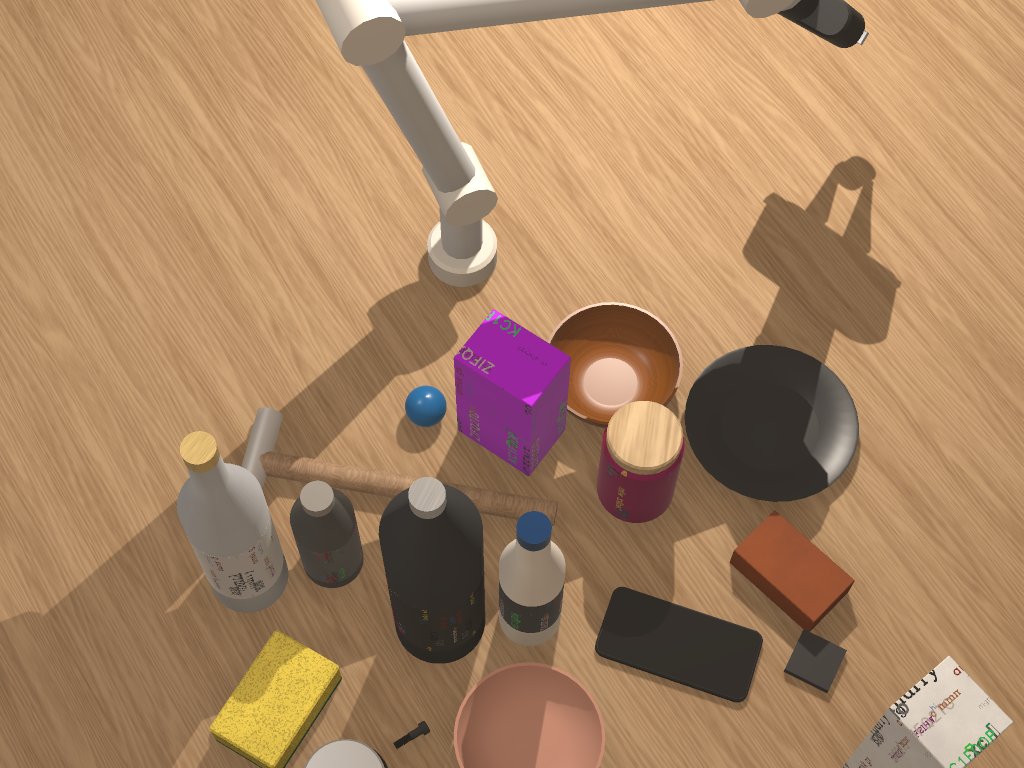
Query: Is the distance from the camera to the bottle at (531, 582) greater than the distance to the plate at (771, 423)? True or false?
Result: False
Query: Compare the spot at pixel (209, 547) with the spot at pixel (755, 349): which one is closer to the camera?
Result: The spot at pixel (209, 547) is in front.
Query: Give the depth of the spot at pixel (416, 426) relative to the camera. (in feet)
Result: About 5.4 ft.
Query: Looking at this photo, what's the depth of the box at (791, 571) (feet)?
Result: Around 5.1 ft.
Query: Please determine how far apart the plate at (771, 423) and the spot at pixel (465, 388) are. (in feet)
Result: Close to 1.1 ft.
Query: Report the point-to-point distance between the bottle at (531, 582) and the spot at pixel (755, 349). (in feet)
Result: Approximately 1.4 ft.
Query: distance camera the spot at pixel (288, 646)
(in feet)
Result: It's 4.9 ft away.
